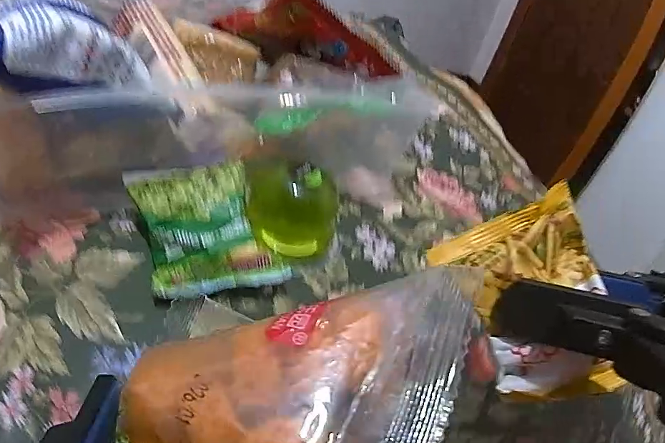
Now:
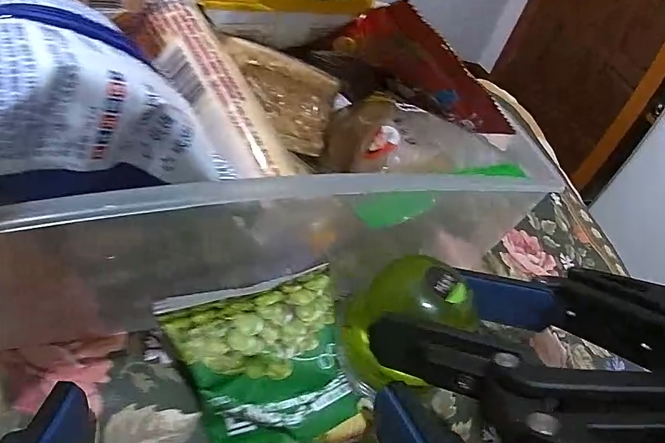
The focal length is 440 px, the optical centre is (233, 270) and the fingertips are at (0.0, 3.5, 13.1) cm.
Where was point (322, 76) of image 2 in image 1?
[243, 46]
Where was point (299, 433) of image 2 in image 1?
[211, 254]
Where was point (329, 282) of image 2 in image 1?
[243, 170]
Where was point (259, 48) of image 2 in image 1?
[198, 29]
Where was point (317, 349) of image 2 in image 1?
[228, 203]
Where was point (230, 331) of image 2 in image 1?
[171, 191]
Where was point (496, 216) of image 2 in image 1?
[383, 140]
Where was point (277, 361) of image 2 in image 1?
[201, 209]
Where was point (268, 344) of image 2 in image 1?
[195, 198]
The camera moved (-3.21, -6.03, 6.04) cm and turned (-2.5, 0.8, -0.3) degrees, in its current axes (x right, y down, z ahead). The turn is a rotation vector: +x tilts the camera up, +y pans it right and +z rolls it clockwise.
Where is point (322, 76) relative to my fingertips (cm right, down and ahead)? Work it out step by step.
In image 1: (243, 46)
Lens distortion: large, but it mostly cancels out here
Without the rotation = (243, 46) rotated by (2.5, -0.8, 0.3) degrees = (238, 21)
Parallax in x = 238 − 322 = -84 px
Pixels from centre = 238 − 233 = 5 px
Depth = (focal length × move right − pixels from centre × move ahead) ÷ parallax = (440 × (-3.21) − 5 × 6.04) ÷ (-84) = (-1412.4 − 30.2) ÷ (-84) = -1442.6 ÷ (-84) = 17.2 cm
Right of the camera ≈ 3.8 cm
Down from the camera ≈ -8.2 cm
From the fingertips = (right, down, depth) − fingertips = (3.8, -8.2, 17.2) − (0.0, 3.5, 13.1) = (3.8, -11.7, 4.1) cm
Between the fingers? no
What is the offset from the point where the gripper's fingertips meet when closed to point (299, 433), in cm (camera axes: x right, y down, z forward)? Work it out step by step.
In image 1: (211, 254)
Lens distortion: small
Without the rotation = (211, 254) rotated by (2.5, -0.8, 0.3) degrees = (205, 235)
Parallax in y = 235 − 433 = -198 px
Pixels from centre = 235 − 270 = -35 px
Depth = (focal length × move down − pixels from centre × move ahead) ÷ parallax = (440 × (-6.03) − (-35) × 6.04) ÷ (-198) = (-2653.2 − (-211.4)) ÷ (-198) = -2441.8 ÷ (-198) = 12.3 cm
Right of the camera ≈ 2.0 cm
Down from the camera ≈ 4.8 cm
From the fingertips = (right, down, depth) − fingertips = (2.0, 4.8, 12.3) − (0.0, 3.5, 13.1) = (2.0, 1.3, -0.8) cm
Between the fingers? maybe
